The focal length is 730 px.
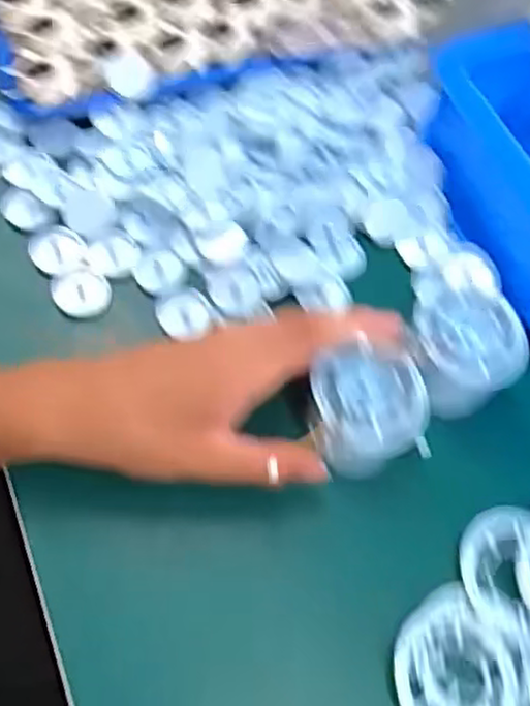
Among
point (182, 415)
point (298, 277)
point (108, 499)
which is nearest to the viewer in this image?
point (182, 415)

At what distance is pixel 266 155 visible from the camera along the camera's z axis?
0.460 meters

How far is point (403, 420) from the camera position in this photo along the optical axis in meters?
0.367

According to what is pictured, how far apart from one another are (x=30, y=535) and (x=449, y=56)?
0.373 m

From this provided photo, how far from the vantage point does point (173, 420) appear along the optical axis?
1.087 feet

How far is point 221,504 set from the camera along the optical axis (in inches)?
15.79

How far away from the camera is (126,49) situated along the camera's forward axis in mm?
472

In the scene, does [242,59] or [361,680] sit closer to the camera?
[361,680]

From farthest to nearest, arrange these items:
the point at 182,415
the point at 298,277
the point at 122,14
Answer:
the point at 122,14 → the point at 298,277 → the point at 182,415

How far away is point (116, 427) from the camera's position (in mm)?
330

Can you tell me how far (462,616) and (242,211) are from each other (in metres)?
0.253

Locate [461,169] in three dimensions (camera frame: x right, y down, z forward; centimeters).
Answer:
(12.5, -11.9, 45.9)

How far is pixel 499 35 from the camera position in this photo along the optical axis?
44.1 cm

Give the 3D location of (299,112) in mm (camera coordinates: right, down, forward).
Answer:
(23, -165, 482)

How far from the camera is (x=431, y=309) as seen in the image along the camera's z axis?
1.331 ft

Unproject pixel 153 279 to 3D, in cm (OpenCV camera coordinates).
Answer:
(-6.8, -4.6, 43.5)

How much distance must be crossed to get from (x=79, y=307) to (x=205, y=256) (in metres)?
0.082

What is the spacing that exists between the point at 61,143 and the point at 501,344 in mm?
303

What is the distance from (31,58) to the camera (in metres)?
0.460

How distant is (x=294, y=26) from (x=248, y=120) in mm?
108

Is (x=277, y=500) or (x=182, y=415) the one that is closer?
(x=182, y=415)

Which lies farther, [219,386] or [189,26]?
[189,26]

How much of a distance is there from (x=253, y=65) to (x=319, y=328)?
0.242 meters
